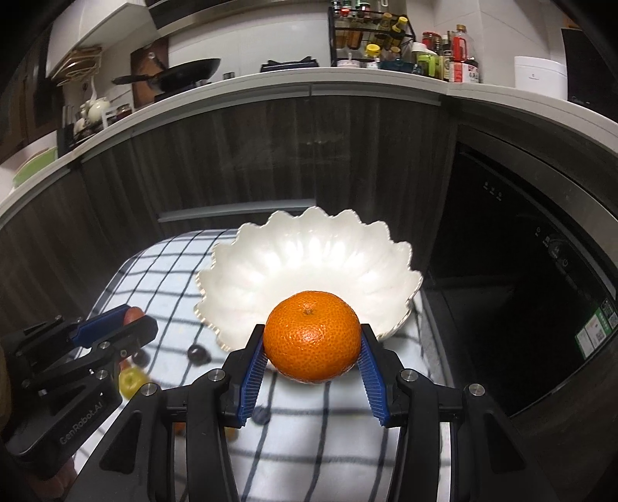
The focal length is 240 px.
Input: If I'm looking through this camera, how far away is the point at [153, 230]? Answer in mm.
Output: Maybe 782 mm.
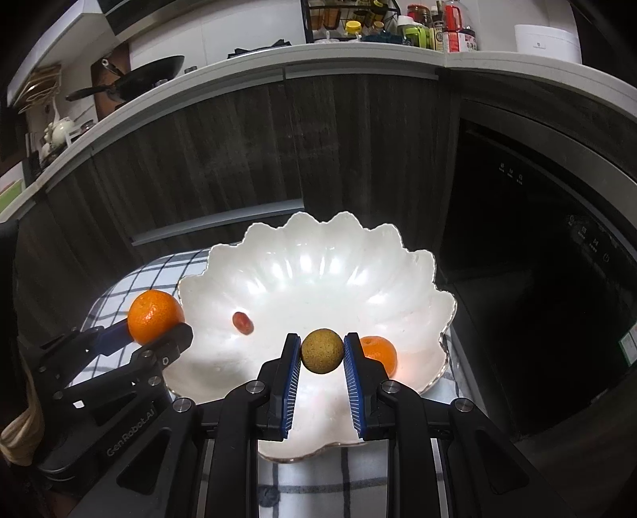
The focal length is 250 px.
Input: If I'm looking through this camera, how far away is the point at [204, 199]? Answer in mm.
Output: Maybe 583 mm.
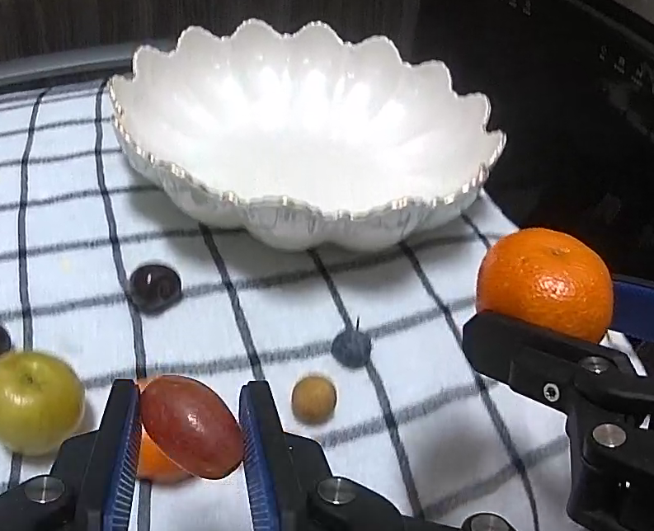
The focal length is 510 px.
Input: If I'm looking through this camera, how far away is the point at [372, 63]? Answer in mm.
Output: Maybe 446 mm.
